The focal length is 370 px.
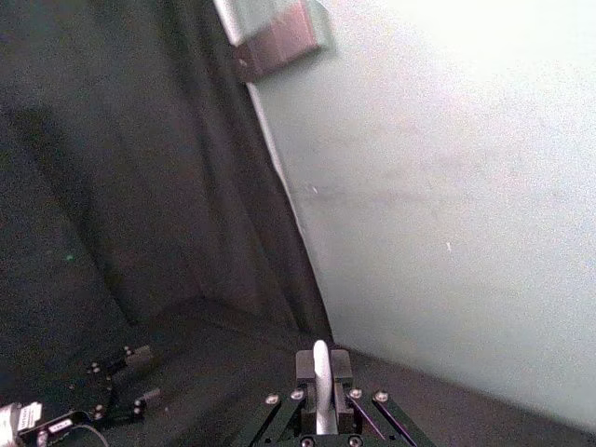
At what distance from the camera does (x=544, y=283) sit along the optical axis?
0.63 metres

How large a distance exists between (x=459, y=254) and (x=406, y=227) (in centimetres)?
11.7

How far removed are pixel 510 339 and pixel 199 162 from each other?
2.548ft

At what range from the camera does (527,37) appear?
491 mm

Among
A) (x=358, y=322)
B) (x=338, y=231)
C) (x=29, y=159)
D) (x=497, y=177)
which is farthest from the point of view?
(x=358, y=322)

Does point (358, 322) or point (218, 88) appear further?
point (358, 322)

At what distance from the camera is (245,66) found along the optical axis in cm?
82.4

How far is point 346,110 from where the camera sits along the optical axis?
2.420 ft

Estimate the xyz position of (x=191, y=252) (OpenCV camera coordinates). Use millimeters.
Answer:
(-263, 71, 907)

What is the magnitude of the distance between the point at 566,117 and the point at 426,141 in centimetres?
20.8

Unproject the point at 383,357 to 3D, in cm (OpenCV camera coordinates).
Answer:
(24.2, 37.6, 103.2)

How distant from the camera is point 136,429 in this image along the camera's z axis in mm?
544

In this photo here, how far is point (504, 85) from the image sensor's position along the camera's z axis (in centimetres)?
53.4

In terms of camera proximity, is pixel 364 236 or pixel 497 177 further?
pixel 364 236

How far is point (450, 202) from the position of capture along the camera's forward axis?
2.225 ft

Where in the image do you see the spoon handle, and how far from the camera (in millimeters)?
(321,392), 135 millimeters

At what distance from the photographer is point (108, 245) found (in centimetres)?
80.0

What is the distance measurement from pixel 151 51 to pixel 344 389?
2.804 ft
